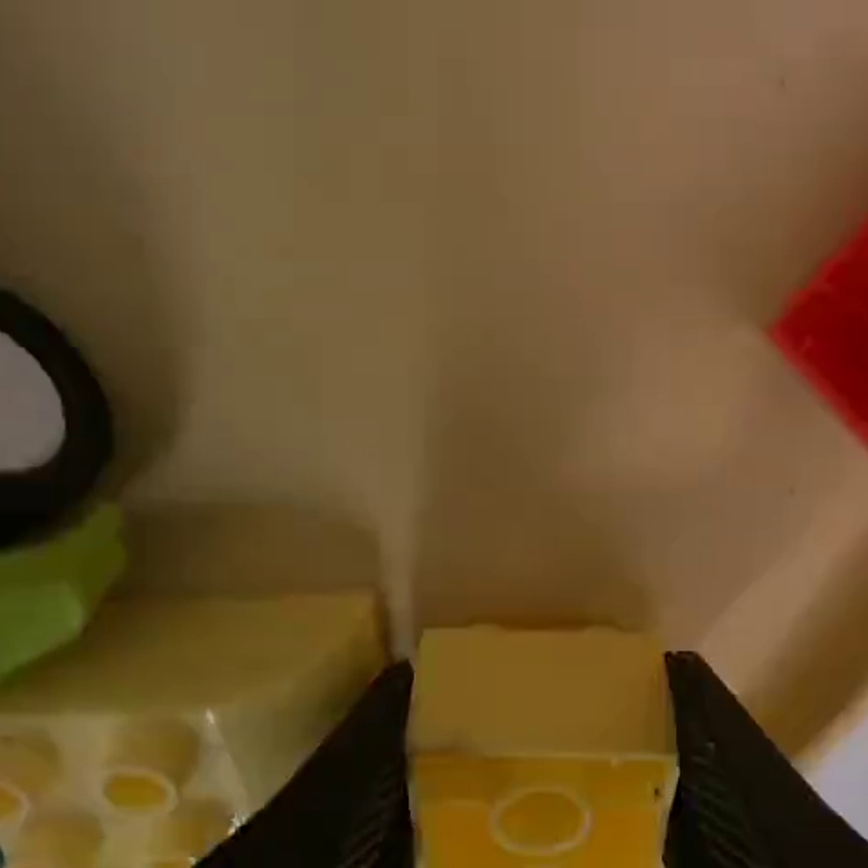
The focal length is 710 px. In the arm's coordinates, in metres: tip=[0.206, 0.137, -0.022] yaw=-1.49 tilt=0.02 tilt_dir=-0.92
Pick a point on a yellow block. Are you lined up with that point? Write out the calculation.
Yellow block: pixel (541, 707)
Where the gripper would land: (543, 697)
Error right in the picture ≈ 0.000 m
Error up in the picture ≈ 0.012 m
Picture right, in the arm's axes = (cos(yaw), sin(yaw)) = (cos(-1.49), sin(-1.49)) = (0.081, -0.997)
Picture up, in the arm's axes = (-sin(yaw), cos(yaw)) = (0.997, 0.081)
Move = error right × picture right + error up × picture up = 0.000 × (0.081, -0.997) + 0.012 × (0.997, 0.081) = (0.012, 0.001) m
Goal = tip + move = (0.206, 0.137) + (0.012, 0.001) = (0.218, 0.138) m
Distance to move = √(0.012² + 0.001²) = 0.012 m
Lined up (within 0.02 m)? 0.012 < 0.02, so yes
